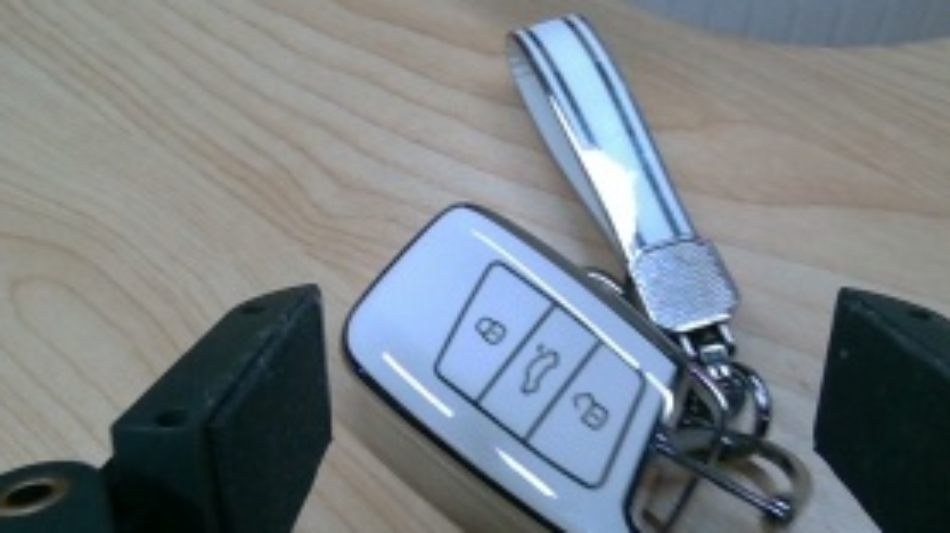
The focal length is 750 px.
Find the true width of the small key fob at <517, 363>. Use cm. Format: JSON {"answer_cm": 3.6}
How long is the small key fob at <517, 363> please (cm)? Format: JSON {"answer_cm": 5.6}
